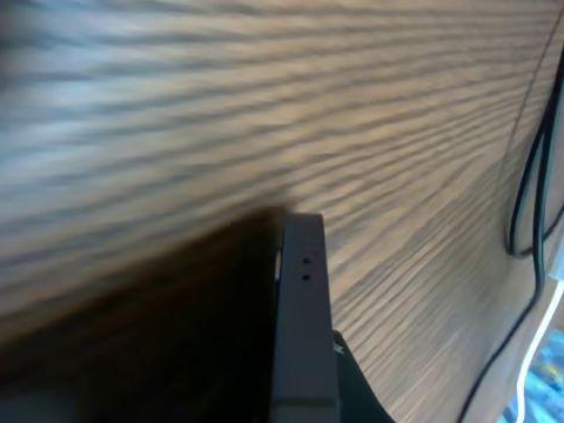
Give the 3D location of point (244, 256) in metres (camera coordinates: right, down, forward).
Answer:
(-0.008, 0.010, 0.083)

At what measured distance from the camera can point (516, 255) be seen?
0.255 m

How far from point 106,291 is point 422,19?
9.5cm

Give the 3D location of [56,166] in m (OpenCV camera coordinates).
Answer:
(-0.030, -0.006, 0.053)

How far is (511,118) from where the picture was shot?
0.162 metres

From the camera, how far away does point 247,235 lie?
8.1 centimetres

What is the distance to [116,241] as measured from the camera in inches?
2.47

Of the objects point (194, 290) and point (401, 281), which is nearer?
point (194, 290)

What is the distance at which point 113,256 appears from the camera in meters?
0.063

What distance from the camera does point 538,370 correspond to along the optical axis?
87.4 centimetres

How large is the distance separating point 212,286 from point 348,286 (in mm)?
52

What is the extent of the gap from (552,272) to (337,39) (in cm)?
44.1

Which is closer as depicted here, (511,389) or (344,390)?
(344,390)

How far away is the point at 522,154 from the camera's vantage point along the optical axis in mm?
191

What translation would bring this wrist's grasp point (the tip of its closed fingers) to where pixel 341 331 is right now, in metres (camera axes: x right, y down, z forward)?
(0.014, 0.005, 0.029)

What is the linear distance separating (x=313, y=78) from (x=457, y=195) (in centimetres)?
9.9

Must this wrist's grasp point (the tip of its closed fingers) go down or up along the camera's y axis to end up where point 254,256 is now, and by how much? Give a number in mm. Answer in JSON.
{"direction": "up", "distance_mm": 24}

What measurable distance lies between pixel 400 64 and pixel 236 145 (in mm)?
52

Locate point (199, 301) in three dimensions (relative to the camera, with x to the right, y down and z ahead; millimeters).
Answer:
(-17, 18, 78)

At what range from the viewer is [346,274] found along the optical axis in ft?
0.371

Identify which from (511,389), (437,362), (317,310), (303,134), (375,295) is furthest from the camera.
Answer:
(511,389)

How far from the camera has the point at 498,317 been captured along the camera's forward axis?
0.972 ft

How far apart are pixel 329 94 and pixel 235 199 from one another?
3.1 centimetres

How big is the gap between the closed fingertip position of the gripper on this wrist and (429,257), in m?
0.082

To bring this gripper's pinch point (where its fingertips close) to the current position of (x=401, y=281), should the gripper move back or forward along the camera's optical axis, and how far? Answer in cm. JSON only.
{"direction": "forward", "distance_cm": 4.7}

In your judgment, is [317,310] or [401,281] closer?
[317,310]

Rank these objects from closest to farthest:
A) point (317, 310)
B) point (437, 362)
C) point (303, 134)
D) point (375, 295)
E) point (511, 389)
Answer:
point (317, 310) → point (303, 134) → point (375, 295) → point (437, 362) → point (511, 389)
